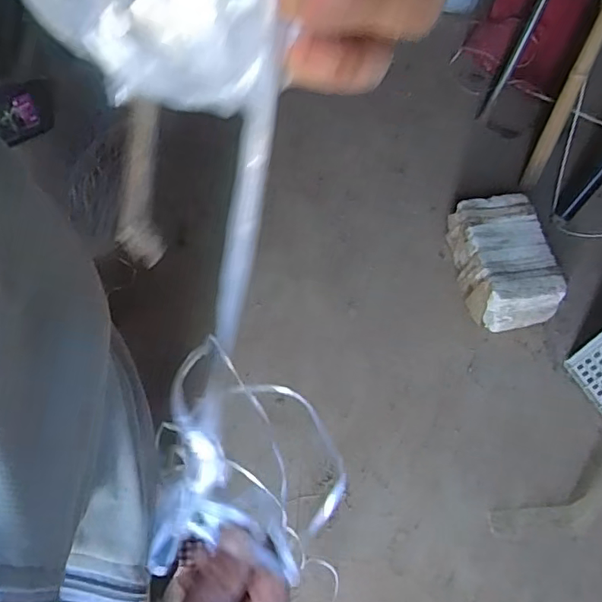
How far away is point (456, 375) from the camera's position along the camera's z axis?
1.51m

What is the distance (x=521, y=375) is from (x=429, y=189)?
27.73 inches

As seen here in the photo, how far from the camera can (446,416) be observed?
144.0cm

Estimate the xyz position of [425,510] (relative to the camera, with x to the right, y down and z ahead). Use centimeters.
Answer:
(30.8, 51.8, 132.2)

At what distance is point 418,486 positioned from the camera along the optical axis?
134.4 cm

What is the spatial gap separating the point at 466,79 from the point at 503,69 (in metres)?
0.15

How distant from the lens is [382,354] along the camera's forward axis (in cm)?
159.3

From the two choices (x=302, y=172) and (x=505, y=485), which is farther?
(x=302, y=172)

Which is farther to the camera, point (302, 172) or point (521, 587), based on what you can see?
point (302, 172)

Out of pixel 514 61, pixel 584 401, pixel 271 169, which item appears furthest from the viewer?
pixel 514 61

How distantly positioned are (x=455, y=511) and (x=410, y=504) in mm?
113

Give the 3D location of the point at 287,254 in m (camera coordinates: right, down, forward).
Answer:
(-0.045, -0.156, 1.787)

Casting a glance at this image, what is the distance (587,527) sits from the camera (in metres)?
1.31

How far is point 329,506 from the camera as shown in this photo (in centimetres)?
54.1

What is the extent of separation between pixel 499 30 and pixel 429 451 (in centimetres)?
174.7

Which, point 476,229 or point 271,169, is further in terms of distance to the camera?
point 271,169

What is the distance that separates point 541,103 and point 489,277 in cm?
93.2

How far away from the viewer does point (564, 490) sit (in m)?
1.35

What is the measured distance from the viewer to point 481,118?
6.486 feet

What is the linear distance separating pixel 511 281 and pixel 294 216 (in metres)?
0.74

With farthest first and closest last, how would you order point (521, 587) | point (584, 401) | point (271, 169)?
point (271, 169)
point (584, 401)
point (521, 587)

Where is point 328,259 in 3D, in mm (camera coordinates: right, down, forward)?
(92, -138, 1774)

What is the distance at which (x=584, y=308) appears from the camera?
1.67 m
